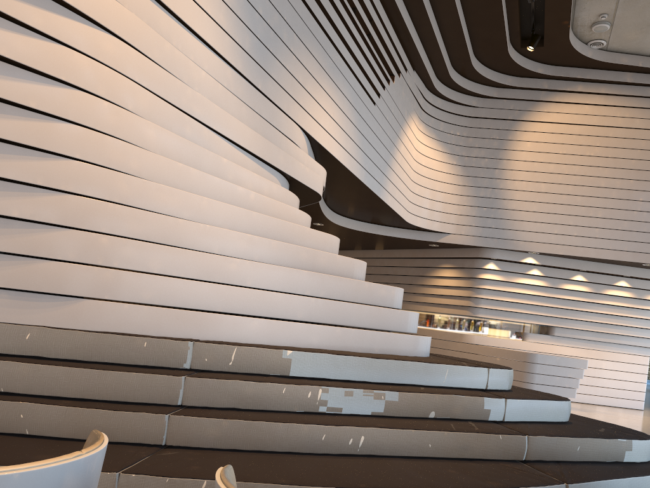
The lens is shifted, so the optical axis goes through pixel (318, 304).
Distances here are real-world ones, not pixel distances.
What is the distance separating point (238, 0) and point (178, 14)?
2.60ft

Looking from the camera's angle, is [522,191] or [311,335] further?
[522,191]

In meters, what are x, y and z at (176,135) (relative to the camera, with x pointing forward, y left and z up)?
(3.52, 0.89, 1.06)

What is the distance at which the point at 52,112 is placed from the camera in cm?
283

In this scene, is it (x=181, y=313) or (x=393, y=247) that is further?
(x=393, y=247)

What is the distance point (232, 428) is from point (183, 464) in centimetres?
37

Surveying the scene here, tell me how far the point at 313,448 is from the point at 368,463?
0.31m

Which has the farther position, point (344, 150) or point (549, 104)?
point (549, 104)

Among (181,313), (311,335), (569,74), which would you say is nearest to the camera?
(181,313)

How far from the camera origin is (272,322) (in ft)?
11.7

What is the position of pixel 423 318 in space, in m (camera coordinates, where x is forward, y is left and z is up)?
(12.21, -2.28, -0.31)

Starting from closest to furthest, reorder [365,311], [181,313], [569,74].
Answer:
[181,313] < [365,311] < [569,74]

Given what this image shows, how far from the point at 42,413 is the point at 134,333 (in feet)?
2.09

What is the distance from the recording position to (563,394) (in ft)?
32.8

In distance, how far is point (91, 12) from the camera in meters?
2.89

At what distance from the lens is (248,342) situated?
11.4 ft

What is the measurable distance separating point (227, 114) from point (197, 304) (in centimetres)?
154

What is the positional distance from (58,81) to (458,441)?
2.98 meters

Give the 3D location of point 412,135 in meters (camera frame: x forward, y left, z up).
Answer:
(9.33, -1.57, 2.81)

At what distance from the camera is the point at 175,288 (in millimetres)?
3297

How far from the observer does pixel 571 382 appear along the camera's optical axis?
1000 centimetres

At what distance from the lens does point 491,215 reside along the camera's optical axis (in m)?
10.1

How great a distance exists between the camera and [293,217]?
14.9 feet
